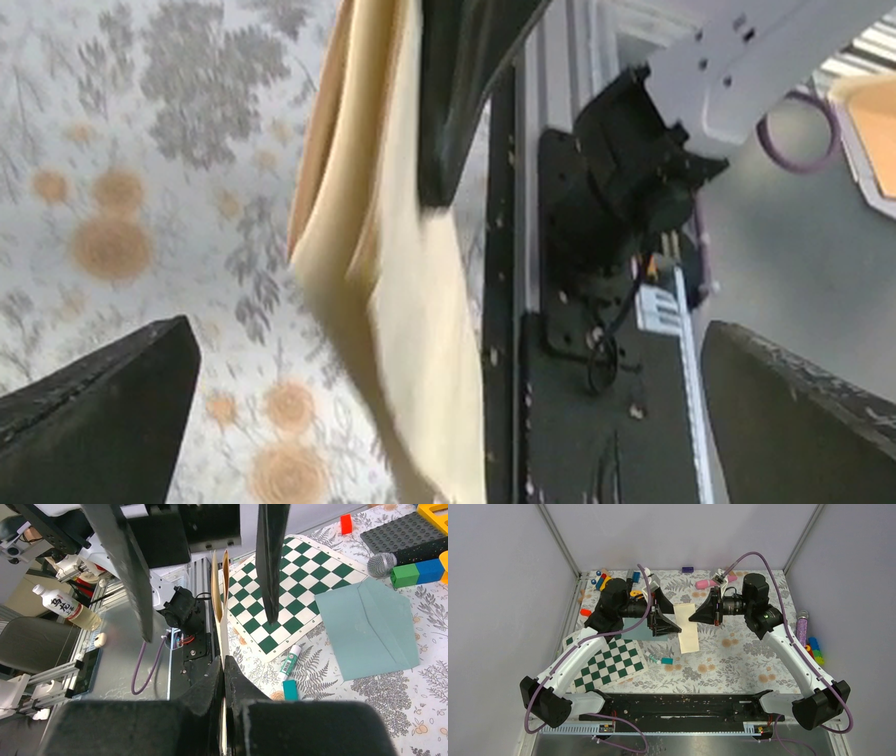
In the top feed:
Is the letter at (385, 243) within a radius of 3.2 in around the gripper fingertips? Yep.
